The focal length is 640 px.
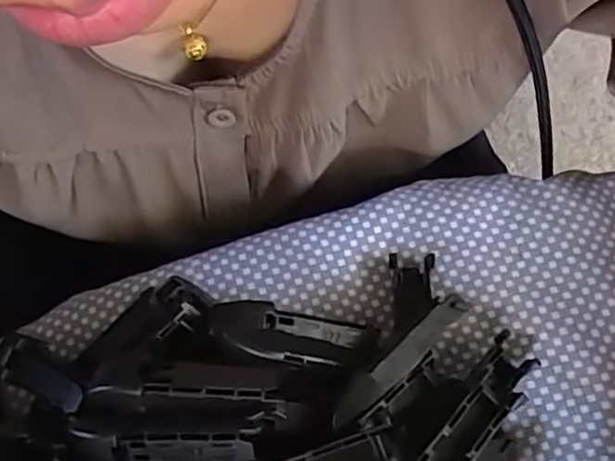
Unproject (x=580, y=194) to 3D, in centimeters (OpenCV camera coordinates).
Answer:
(11.7, -1.5, 27.6)

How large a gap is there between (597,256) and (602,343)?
0.119 feet

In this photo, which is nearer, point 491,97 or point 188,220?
point 491,97

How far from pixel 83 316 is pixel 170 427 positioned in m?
0.082

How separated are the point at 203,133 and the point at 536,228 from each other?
155 mm

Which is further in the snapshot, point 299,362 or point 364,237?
point 364,237

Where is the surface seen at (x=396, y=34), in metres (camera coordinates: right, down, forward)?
(0.036, -0.078, 0.256)

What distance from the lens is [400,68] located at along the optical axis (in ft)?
0.884

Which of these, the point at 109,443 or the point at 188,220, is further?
the point at 188,220

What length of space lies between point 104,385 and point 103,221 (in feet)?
0.373

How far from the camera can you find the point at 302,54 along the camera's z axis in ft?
0.859

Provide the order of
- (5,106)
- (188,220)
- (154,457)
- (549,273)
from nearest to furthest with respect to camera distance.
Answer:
(154,457), (5,106), (549,273), (188,220)

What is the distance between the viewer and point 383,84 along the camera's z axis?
0.277 meters

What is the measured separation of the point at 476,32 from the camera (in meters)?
0.253

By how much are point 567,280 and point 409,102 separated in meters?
0.103

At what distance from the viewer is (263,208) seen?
1.079 ft

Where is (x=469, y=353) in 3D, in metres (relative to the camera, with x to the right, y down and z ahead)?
(0.066, 0.050, 0.259)

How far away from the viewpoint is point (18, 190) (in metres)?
0.281

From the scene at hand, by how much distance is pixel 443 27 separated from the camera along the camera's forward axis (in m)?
0.253

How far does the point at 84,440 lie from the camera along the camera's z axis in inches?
8.63

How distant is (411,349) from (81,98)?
16.6cm

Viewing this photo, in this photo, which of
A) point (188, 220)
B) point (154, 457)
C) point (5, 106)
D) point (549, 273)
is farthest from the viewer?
point (188, 220)

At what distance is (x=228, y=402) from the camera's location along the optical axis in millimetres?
212
